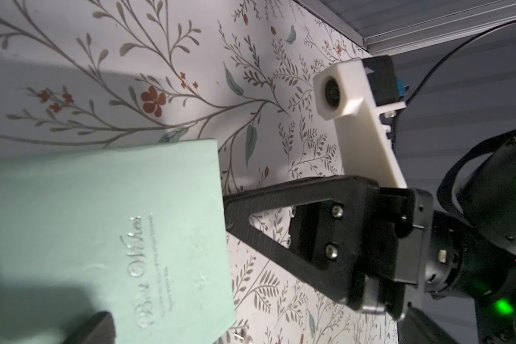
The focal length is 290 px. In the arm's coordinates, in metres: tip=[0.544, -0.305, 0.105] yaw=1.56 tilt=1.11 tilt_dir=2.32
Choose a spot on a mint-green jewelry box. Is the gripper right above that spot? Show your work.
Mint-green jewelry box: at (88, 232)
Spot straight below the gripper: (171, 304)
Gap right in the picture ~ -0.035 m
Gap up in the picture ~ 0.028 m
Picture right, in the arm's axes = (cos(yaw), sin(yaw)) = (cos(1.56), sin(1.56)) = (0.011, 1.000)
Picture up, in the arm's axes = (-sin(yaw), cos(yaw)) = (-1.000, 0.011)
Move = gap right * picture right + gap up * picture up = -0.035 * (0.011, 1.000) + 0.028 * (-1.000, 0.011) = (-0.028, -0.035) m
Target = tip + move = (0.544, -0.305) + (-0.028, -0.035) = (0.516, -0.340) m
Length of the move = sqrt((-0.028)**2 + (-0.035)**2) = 0.045 m
Lined up (within 0.02 m)? 0.045 >= 0.02, so no
